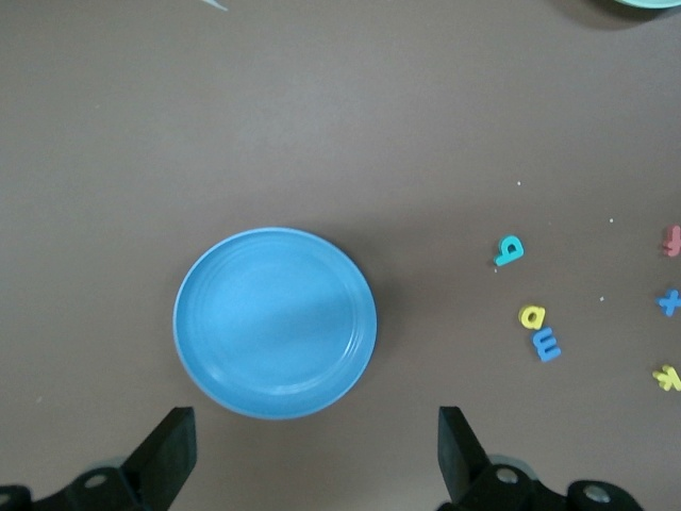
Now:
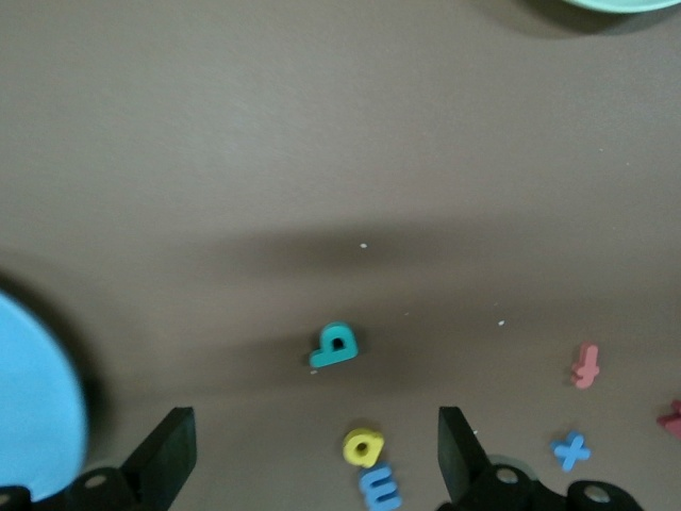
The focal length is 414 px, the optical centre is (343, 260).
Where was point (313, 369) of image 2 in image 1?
[496, 267]
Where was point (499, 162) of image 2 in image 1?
[598, 115]
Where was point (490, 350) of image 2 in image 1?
[606, 239]
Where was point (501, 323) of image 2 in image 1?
[611, 220]
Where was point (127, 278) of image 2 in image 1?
[381, 225]
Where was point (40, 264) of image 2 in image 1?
[331, 224]
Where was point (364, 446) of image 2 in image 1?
[533, 315]
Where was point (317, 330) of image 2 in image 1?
[496, 241]
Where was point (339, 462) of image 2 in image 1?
[518, 327]
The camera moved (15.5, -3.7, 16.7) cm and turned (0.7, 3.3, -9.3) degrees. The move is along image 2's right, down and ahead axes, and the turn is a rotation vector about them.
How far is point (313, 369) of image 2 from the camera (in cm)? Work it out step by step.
In image 1: (496, 267)
Lens distortion: small
Without the rotation = (496, 267) rotated by (-0.7, -3.3, 9.3) degrees = (466, 294)
Disparity in x = 466 - 313 = 153 px
Pixels from centre = 466 - 343 = 123 px
Depth = (focal length * move right - pixels from centre * move ahead) / disparity = (414 * 15.5 - 123 * 16.7) / 153 = (6417 - 2054.1) / 153 = 4362.9 / 153 = 28.5 cm
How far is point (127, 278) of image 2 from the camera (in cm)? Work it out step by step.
In image 1: (381, 225)
Lens distortion: small
Without the rotation = (381, 225) rotated by (-0.7, -3.3, 9.3) degrees = (362, 235)
Disparity in x = 362 - 127 = 235 px
Pixels from centre = 362 - 343 = 19 px
Depth = (focal length * move right - pixels from centre * move ahead) / disparity = (414 * 15.5 - 19 * 16.7) / 235 = (6417 - 317.3) / 235 = 6099.7 / 235 = 26.0 cm
